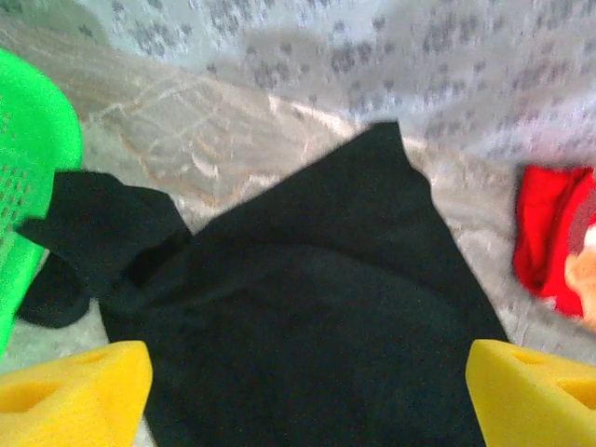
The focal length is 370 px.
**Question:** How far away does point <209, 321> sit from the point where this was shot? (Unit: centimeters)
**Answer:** It's 33.6 cm away.

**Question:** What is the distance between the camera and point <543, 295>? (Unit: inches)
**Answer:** That's 18.7 in.

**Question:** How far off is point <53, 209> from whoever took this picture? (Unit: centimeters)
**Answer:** Depth: 21.6 cm.

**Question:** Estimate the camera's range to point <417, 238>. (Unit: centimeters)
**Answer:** The camera is 45.1 cm from point <417, 238>.

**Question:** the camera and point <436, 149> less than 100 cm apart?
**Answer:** Yes.

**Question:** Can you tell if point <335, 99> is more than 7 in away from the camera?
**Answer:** Yes.

